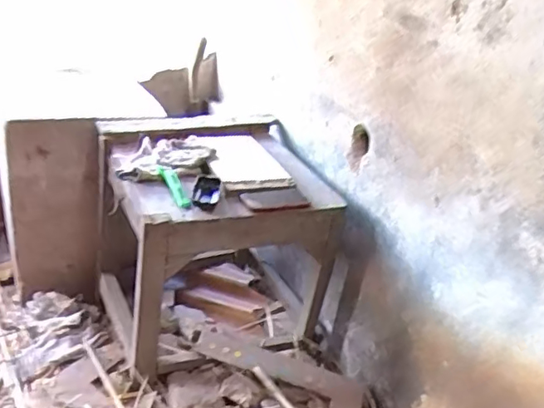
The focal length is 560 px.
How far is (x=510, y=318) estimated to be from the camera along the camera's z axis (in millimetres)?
904

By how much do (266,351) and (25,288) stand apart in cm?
63.8

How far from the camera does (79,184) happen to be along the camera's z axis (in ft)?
4.230

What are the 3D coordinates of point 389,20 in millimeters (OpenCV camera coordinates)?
(225, -353, 1078)

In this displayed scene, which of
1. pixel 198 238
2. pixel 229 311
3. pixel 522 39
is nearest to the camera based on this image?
pixel 522 39

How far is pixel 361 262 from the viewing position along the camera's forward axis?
4.062 ft

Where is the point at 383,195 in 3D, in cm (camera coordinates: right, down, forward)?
(22.4, -1.7, 113.1)

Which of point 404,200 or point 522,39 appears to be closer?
point 522,39

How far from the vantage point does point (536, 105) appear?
81.7cm

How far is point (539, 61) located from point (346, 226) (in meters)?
0.508

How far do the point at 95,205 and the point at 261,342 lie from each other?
0.489 m

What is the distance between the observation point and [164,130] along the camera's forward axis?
1.330m

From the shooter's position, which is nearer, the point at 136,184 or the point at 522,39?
the point at 522,39

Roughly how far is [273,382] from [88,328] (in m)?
0.439

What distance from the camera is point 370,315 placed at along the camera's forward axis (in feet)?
4.062

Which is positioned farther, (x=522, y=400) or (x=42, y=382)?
(x=42, y=382)

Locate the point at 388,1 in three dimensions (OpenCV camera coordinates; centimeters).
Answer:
(22.3, -38.8, 107.4)

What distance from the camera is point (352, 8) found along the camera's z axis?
119.1 cm

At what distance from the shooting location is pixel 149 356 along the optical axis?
48.59 inches

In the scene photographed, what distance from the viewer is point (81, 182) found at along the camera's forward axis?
129.5 cm

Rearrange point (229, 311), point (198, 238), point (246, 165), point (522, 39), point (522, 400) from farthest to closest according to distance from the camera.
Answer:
point (229, 311) > point (246, 165) > point (198, 238) > point (522, 400) > point (522, 39)

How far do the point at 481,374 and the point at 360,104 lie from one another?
1.872 ft

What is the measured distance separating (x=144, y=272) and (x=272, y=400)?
1.224 feet
